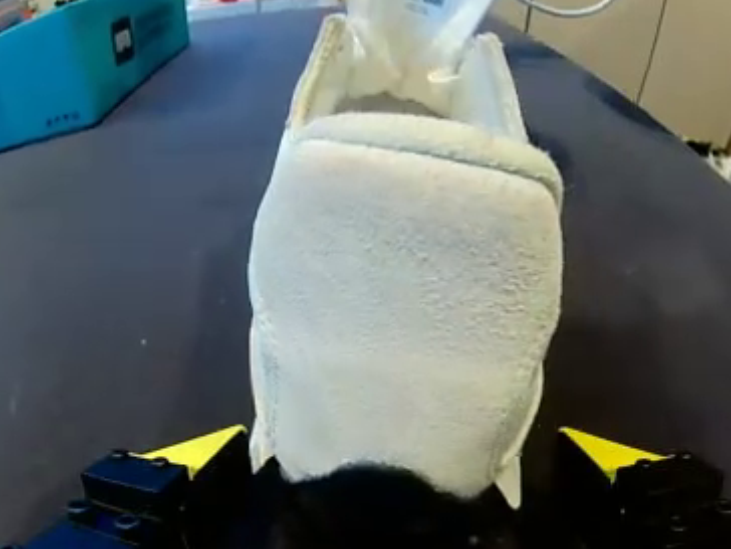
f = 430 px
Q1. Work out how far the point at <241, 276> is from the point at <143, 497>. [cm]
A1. 15.2 cm

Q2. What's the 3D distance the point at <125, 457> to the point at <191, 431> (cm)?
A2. 7.7 cm

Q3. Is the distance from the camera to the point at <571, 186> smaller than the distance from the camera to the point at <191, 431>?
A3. no

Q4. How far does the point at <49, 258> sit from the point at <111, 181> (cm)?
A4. 8.7 cm

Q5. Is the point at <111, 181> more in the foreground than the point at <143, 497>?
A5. no

